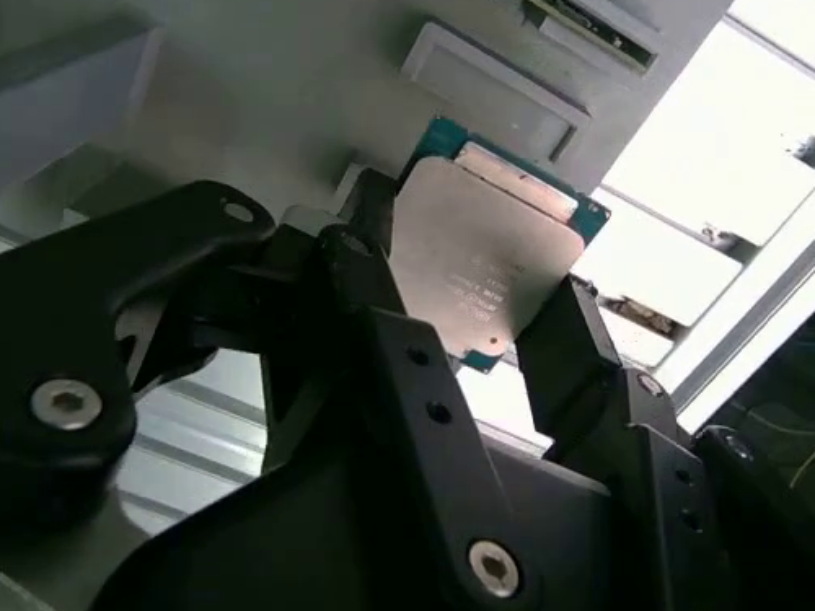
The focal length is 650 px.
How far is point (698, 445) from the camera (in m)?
0.112
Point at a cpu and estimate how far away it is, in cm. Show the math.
Position in the image: (488, 248)
Edge pixels: (392, 204), (549, 294)
Size in the image = √((549 − 392)² + (294 − 204)²) = 181 px
Real size ≈ 4.2 cm
Distance = focal length × real size / size in the image = 650 × 4.2 / 181 = 15.1 cm
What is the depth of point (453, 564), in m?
0.060
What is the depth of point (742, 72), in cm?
20.2
